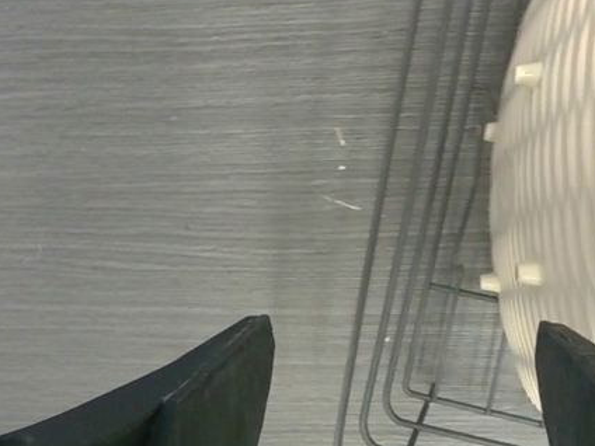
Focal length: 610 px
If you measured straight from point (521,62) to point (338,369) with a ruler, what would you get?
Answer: 20.8 centimetres
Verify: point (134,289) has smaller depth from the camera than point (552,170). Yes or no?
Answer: no
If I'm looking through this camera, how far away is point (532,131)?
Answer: 20.5 centimetres
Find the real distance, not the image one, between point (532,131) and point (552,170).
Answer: 2.1 centimetres
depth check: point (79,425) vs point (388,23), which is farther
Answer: point (388,23)
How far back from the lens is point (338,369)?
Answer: 35.4 centimetres
